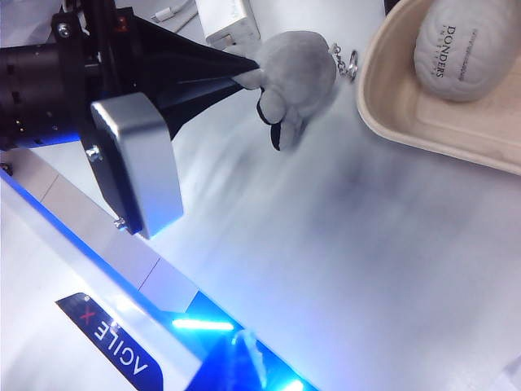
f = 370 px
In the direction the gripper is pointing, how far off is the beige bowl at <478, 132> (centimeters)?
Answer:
18.1
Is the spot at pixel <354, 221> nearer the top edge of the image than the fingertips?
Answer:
yes
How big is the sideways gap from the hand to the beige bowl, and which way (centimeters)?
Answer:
right: 15.1
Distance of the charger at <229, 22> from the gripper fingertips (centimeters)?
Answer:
29.4
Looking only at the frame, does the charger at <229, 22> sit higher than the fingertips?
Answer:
yes
